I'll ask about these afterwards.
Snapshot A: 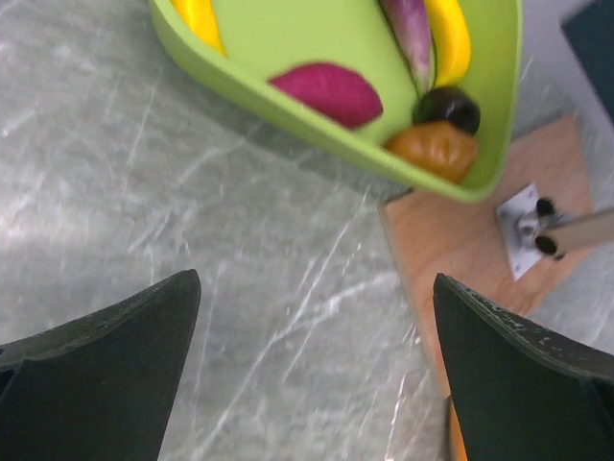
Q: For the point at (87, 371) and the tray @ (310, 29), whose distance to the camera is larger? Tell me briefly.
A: The tray @ (310, 29).
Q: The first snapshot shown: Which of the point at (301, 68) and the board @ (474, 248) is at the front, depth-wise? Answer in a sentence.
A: The point at (301, 68) is closer.
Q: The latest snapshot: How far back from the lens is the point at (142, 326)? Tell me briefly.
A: About 4.2 inches.
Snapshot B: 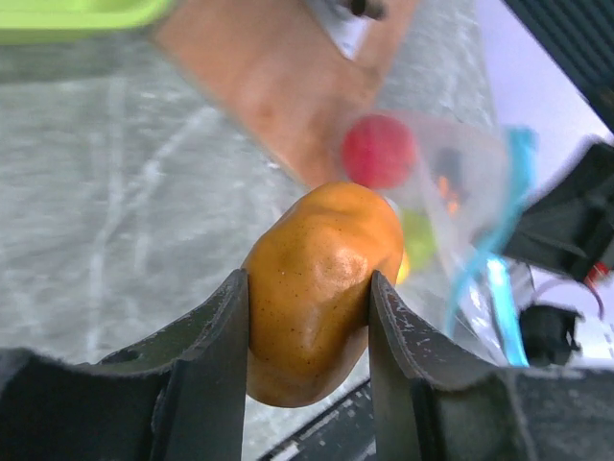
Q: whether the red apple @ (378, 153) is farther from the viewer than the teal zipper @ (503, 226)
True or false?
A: true
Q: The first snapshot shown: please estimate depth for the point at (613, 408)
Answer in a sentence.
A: The depth is 2.0 inches.
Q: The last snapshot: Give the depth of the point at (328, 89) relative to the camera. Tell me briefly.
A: Close to 18.1 inches.
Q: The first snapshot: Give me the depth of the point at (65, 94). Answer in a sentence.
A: The camera is 10.8 inches from the point at (65, 94).
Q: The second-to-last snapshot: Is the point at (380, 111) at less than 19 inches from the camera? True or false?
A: true
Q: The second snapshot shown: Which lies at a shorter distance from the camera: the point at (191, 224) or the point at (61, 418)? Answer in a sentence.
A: The point at (61, 418) is closer.
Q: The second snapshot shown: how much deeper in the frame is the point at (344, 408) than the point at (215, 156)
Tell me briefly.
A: Roughly 2.7 inches.
